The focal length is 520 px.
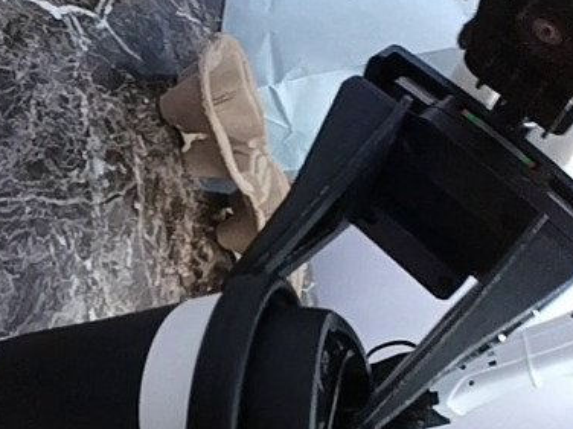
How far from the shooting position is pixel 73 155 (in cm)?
23.4

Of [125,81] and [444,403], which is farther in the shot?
[444,403]

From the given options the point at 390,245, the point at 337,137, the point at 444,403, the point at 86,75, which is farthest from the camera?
the point at 444,403

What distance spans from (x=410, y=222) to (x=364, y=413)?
8.3 cm

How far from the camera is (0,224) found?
18.1 centimetres

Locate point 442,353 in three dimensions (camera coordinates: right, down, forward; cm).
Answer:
(4.2, 3.7, 13.2)

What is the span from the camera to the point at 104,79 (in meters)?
0.269

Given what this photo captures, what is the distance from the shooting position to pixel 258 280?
115 millimetres

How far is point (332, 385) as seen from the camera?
118mm

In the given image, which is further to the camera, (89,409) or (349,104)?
(349,104)

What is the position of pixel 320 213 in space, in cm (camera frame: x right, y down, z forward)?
(1.0, 0.0, 15.4)

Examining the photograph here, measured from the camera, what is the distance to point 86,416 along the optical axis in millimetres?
102

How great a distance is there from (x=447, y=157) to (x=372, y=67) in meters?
0.042

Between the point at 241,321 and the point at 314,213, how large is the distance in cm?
5.4

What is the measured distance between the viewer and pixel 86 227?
0.776 ft

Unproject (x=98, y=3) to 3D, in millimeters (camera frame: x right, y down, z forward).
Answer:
(-107, -123, 272)

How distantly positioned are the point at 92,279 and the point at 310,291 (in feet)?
1.448

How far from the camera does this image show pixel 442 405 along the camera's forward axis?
462mm

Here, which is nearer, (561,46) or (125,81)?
(561,46)

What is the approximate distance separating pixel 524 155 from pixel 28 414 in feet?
0.536

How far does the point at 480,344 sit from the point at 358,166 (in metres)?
0.062

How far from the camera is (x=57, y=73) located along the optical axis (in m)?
0.228

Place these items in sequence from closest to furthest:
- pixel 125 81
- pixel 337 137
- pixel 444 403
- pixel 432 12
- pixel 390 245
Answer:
pixel 337 137, pixel 390 245, pixel 125 81, pixel 432 12, pixel 444 403
